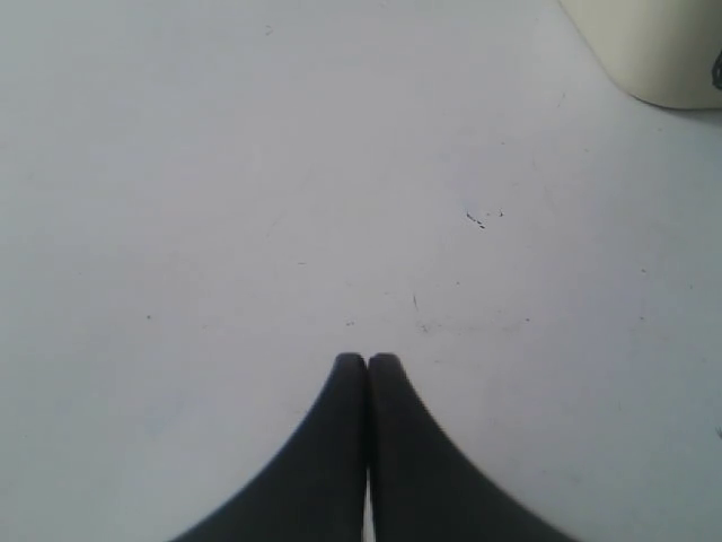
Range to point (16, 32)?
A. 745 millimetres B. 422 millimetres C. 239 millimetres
B

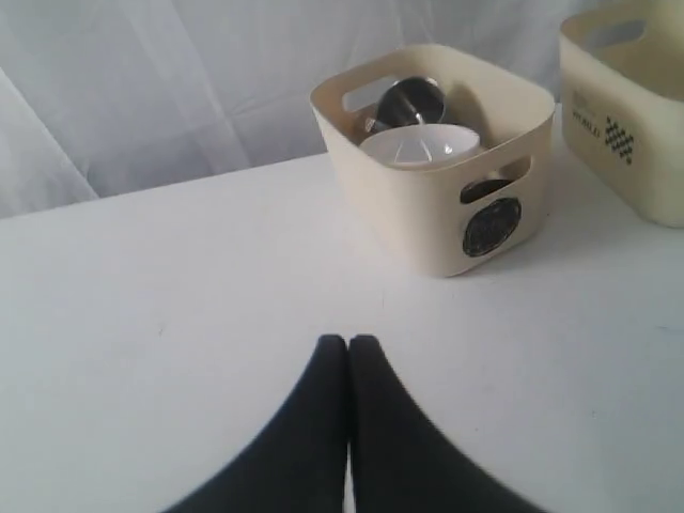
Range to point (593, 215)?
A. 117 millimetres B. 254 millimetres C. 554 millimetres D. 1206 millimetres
C

